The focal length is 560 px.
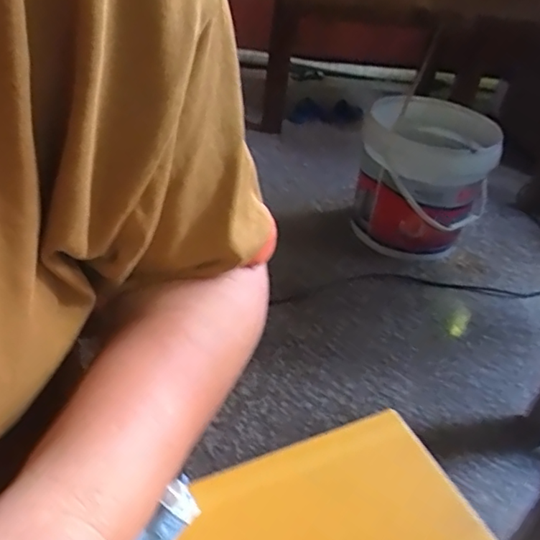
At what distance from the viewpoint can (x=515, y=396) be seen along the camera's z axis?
40.73 inches

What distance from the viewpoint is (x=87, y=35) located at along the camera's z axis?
160mm

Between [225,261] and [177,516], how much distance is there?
0.371 ft

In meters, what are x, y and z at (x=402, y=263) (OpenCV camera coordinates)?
(0.323, -0.015, 1.354)

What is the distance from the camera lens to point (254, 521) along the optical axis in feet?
0.766

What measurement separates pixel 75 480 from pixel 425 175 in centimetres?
116.8

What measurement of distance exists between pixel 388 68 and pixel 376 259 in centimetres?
133.3

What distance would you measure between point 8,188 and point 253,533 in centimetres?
16.4

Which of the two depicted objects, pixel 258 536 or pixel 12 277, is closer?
pixel 12 277

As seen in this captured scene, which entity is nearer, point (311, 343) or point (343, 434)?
point (343, 434)

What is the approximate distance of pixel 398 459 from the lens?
26.3cm

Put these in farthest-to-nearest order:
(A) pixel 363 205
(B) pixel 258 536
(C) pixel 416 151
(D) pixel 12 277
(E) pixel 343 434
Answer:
1. (A) pixel 363 205
2. (C) pixel 416 151
3. (E) pixel 343 434
4. (B) pixel 258 536
5. (D) pixel 12 277

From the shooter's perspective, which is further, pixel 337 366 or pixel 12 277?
pixel 337 366

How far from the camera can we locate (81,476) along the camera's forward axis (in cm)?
17.0

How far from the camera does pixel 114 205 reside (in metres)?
0.201

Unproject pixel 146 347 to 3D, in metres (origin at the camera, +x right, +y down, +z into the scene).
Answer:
(-0.050, 0.031, 0.226)

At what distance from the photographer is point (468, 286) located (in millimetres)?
1288

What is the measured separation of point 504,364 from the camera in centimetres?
109.4

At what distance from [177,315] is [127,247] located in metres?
0.041

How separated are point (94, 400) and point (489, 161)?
1.195 m

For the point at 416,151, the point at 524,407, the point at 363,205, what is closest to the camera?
the point at 524,407

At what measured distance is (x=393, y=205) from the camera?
1298 millimetres

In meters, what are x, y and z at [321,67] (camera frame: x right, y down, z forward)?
(0.238, -0.936, 2.570)
